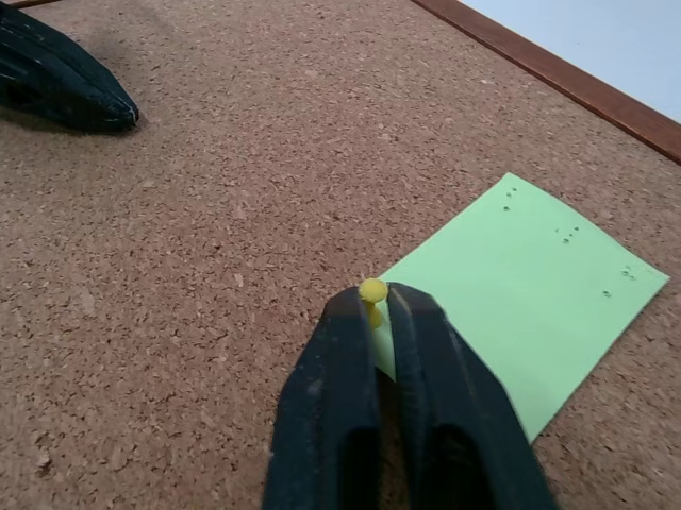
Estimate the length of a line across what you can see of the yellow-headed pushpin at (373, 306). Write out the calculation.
True span: about 1.1 cm
Endpoints: (373, 278), (373, 327)
Span in pixels = 327 - 278 = 49 px
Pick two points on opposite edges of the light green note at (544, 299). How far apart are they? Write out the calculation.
True span: about 5.4 cm
Endpoints: (463, 211), (598, 358)
Span in pixels = sqrt((598 - 463)^2 + (358 - 211)^2) = 200 px
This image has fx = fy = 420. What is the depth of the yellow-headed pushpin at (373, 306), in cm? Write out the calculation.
Distance from the camera = focal length * true span / span in pixels = 420 * 1.1 / 49 = 9.4 cm
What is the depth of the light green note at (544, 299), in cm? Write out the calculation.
Distance from the camera = focal length * true span / span in pixels = 420 * 5.4 / 200 = 11.3 cm
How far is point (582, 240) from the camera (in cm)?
12.2
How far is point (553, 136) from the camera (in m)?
0.152
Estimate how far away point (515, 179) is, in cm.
13.9
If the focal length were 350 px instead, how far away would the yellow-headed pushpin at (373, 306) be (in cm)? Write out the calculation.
Distance from the camera = focal length * true span / span in pixels = 350 * 1.1 / 49 = 7.9 cm
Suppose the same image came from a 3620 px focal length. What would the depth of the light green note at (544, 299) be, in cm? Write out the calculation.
Distance from the camera = focal length * true span / span in pixels = 3620 * 5.4 / 200 = 97.7 cm
